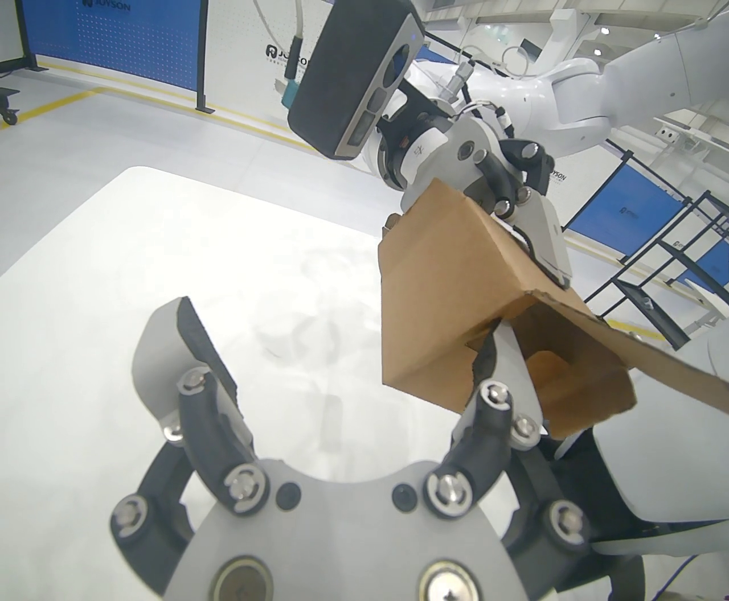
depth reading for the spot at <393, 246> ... 188 millimeters
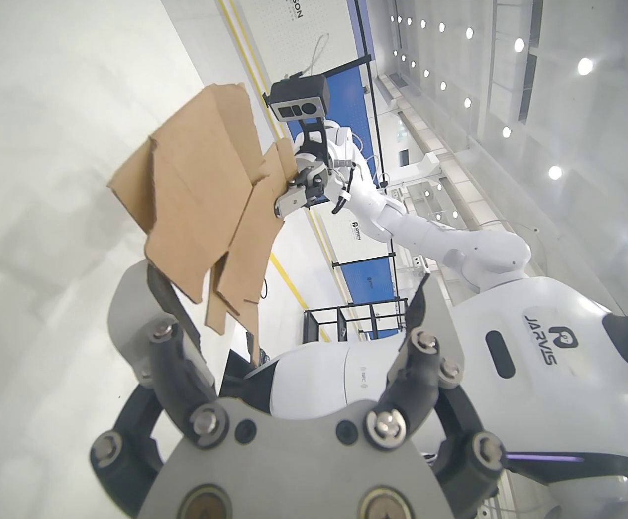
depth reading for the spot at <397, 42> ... 5349 millimeters
